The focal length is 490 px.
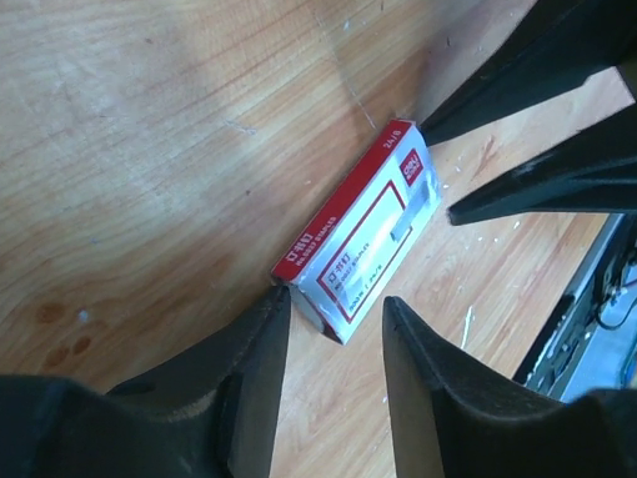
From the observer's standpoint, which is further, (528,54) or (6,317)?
(528,54)

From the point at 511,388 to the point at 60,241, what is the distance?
90 mm

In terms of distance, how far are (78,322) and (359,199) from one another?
0.276 feet

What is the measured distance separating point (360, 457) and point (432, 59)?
17.2 cm

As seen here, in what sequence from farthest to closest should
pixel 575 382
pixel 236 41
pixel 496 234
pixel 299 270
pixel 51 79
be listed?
1. pixel 575 382
2. pixel 496 234
3. pixel 299 270
4. pixel 236 41
5. pixel 51 79

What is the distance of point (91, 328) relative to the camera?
0.11 m

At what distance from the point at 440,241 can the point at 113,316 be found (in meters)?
0.15

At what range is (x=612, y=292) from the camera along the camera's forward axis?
20.51 inches

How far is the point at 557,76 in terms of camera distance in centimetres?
16.5

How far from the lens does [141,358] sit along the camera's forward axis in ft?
0.40

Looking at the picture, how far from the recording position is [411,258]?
205mm

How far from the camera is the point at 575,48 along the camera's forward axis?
152mm

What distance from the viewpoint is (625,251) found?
509 mm

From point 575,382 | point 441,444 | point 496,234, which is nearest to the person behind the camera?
point 441,444

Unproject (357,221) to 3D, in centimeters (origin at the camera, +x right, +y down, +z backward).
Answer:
(1.2, -0.5, -15.3)

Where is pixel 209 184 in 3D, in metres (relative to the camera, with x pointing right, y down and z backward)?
(-0.027, -0.014, -0.123)

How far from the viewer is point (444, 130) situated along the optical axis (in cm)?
17.4

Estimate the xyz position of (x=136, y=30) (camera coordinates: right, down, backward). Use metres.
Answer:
(-0.037, -0.043, -0.101)

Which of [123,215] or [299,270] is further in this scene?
[299,270]

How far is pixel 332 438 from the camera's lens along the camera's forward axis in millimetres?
198

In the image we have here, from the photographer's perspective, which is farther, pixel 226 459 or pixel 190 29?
pixel 190 29

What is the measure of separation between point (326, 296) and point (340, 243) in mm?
17

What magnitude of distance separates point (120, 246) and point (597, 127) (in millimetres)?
127
